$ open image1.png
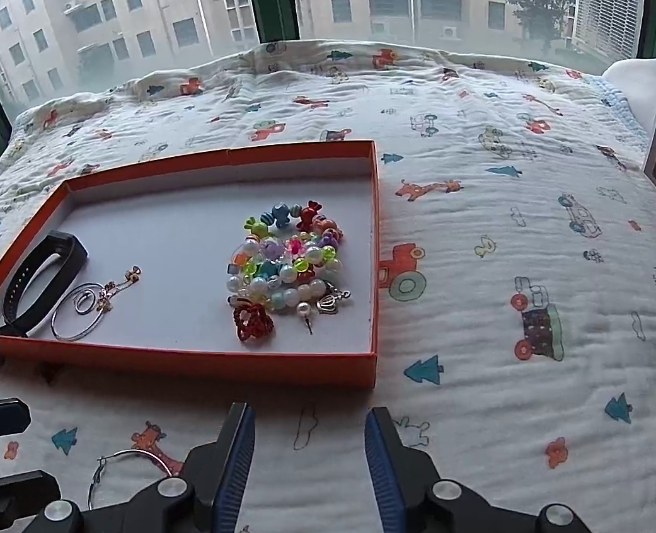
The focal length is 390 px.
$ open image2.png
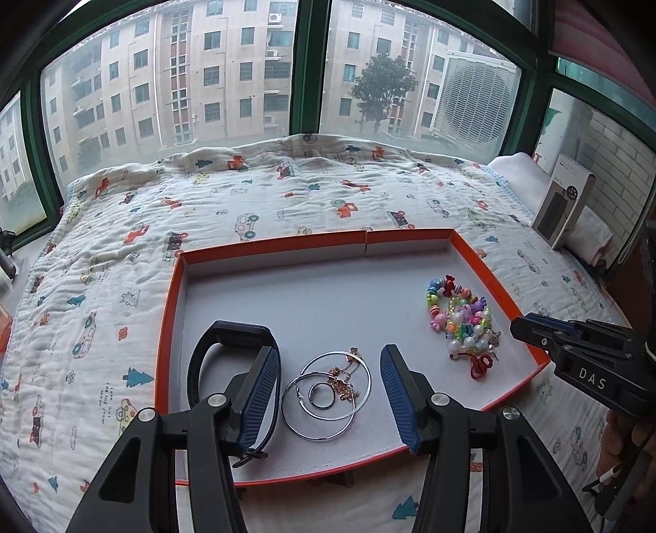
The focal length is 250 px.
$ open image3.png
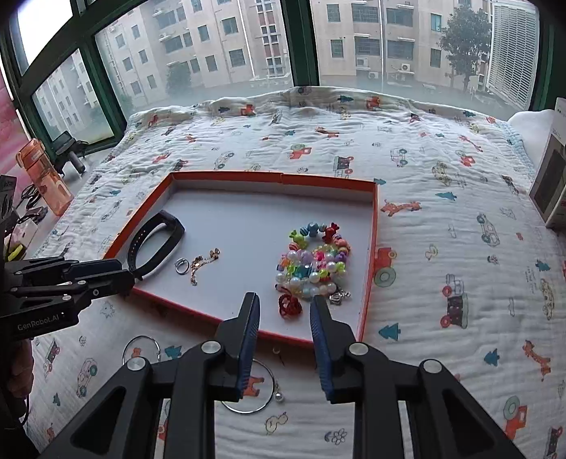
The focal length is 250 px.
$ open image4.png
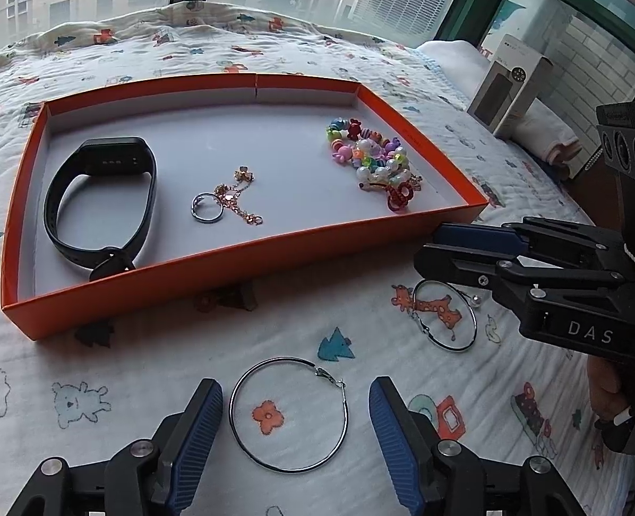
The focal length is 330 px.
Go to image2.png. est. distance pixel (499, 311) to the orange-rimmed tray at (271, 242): 0.24 m
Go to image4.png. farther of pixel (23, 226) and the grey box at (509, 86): the grey box at (509, 86)
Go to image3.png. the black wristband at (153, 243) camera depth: 0.29 m
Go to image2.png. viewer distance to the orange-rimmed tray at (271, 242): 0.22 m
